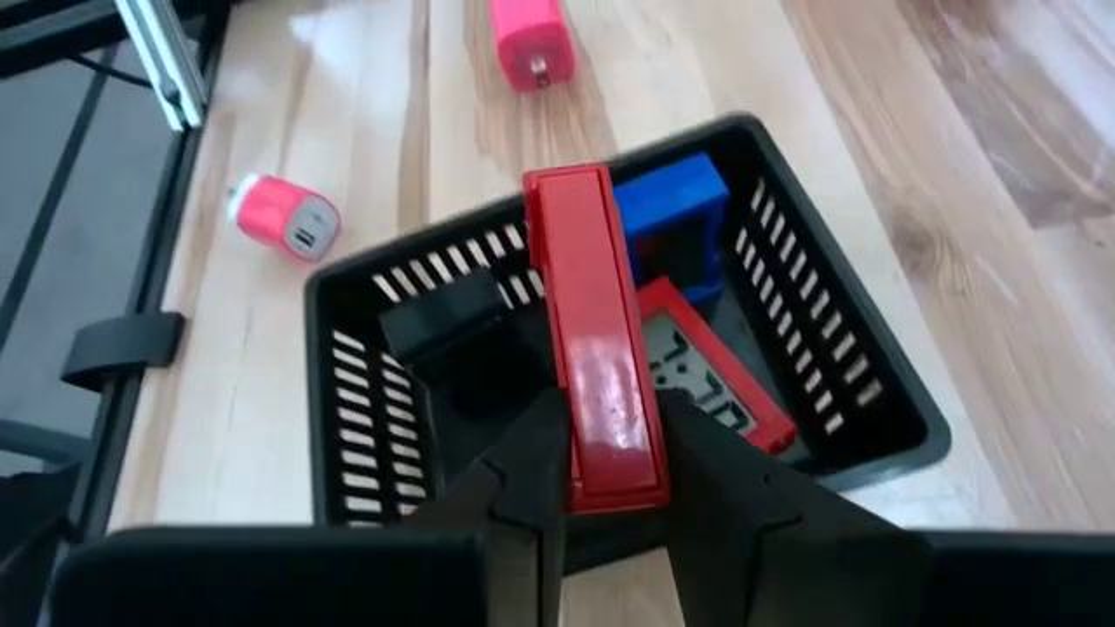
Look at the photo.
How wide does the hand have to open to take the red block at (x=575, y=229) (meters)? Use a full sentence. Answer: The span of the red block at (x=575, y=229) from edge to edge is 0.015m.
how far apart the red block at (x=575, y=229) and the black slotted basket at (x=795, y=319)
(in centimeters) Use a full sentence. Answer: The 3D distance between the red block at (x=575, y=229) and the black slotted basket at (x=795, y=319) comes to 9.5cm.
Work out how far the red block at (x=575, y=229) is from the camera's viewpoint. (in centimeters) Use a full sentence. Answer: The red block at (x=575, y=229) has a depth from the camera of 10.9cm.
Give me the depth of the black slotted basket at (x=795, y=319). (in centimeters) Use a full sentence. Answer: The distance from the camera to the black slotted basket at (x=795, y=319) is 17.2cm.
